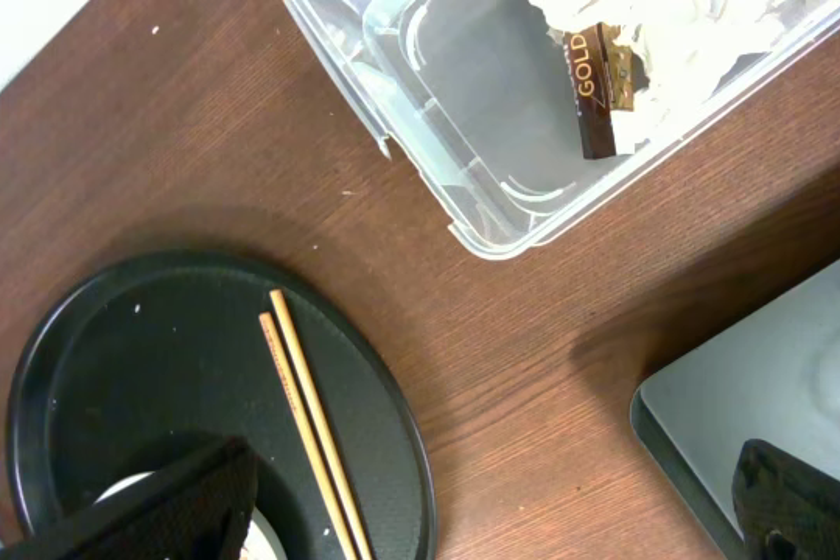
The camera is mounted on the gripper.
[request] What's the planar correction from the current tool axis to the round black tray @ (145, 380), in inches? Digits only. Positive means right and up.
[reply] -10.8, -6.5
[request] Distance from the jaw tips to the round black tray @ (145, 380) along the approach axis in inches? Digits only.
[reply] 9.8
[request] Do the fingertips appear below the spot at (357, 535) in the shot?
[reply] no
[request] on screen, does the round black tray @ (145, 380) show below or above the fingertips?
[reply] above
